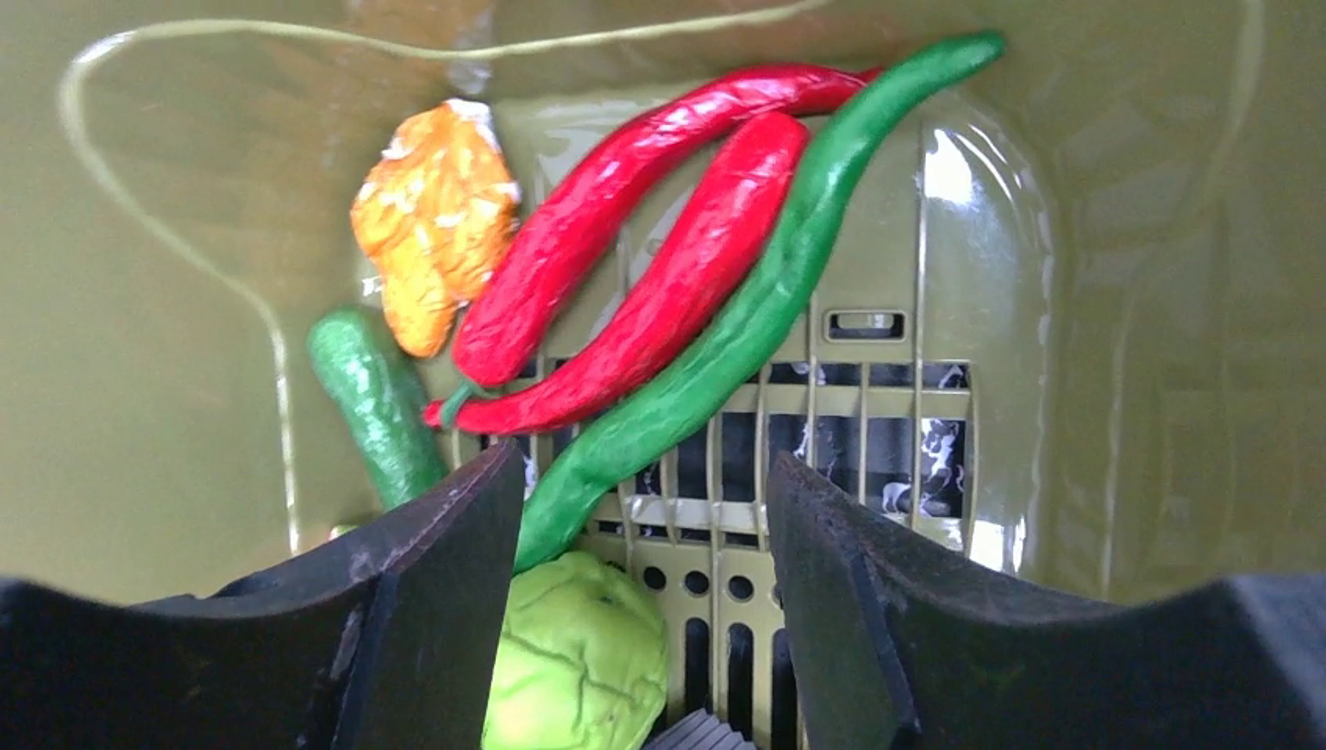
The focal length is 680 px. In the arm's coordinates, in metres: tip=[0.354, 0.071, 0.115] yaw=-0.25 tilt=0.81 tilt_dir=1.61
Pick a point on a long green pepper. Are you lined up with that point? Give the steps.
Long green pepper: at (660, 414)
Spot straight below the gripper: (698, 425)
Gap right in the picture ≈ -0.011 m
Gap up in the picture ≈ 0.003 m
Picture right, in the arm's axes = (cos(yaw), sin(yaw)) = (cos(-0.25), sin(-0.25)) = (0.969, -0.247)
Picture up, in the arm's axes = (-sin(yaw), cos(yaw)) = (0.247, 0.969)
Move = gap right × picture right + gap up × picture up = -0.011 × (0.969, -0.247) + 0.003 × (0.247, 0.969) = (-0.010, 0.006) m
Goal = tip + move = (0.354, 0.071) + (-0.010, 0.006) = (0.344, 0.077) m
Length of the move = √((-0.010)² + 0.006²) = 0.012 m
Lined up (within 0.02 m)? 0.012 < 0.02, so yes
